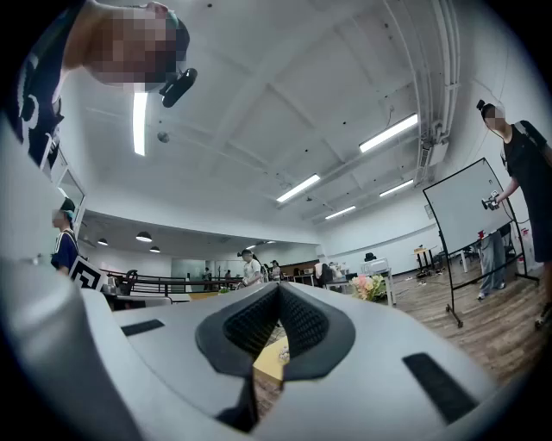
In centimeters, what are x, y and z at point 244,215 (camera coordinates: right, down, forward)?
(-111.4, -9.6, 418.2)

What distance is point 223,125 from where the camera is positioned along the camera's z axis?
88.23 inches

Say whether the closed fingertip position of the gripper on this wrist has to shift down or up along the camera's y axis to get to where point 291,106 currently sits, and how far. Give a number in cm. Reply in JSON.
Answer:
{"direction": "up", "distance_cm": 226.4}

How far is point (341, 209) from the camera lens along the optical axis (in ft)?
16.555

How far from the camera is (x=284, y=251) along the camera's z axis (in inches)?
340.92

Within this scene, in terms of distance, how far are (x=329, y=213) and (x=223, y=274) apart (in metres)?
6.928

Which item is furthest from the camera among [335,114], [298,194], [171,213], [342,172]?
[298,194]

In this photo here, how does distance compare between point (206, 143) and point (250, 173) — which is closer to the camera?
point (206, 143)

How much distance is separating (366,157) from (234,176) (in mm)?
3827

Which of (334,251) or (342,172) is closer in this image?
(342,172)

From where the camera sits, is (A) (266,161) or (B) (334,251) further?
(B) (334,251)

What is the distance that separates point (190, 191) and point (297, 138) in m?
3.128

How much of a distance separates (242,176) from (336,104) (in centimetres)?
303.9

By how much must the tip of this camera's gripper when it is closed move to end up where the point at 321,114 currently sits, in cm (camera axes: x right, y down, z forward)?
(90.1, -223.2, 213.3)

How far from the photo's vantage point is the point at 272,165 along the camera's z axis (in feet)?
11.352

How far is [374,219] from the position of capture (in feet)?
16.612

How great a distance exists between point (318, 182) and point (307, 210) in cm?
214.2

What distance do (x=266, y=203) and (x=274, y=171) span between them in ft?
5.450

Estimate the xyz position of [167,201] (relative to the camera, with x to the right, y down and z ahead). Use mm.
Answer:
(-2782, -442, 2686)

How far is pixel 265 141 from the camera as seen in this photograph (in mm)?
2811

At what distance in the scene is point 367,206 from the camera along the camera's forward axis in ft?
17.454

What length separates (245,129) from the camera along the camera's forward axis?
247.7 cm

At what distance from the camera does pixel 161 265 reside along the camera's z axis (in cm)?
590.8

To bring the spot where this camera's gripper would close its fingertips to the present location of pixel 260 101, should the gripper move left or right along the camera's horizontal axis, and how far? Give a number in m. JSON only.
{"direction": "left", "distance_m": 0.343}

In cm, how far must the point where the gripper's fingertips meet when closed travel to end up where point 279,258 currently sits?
913.0

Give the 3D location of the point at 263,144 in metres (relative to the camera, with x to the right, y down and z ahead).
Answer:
(-0.362, -1.789, 2.872)

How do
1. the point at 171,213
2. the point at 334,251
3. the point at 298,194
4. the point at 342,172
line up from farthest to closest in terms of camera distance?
1. the point at 334,251
2. the point at 298,194
3. the point at 342,172
4. the point at 171,213
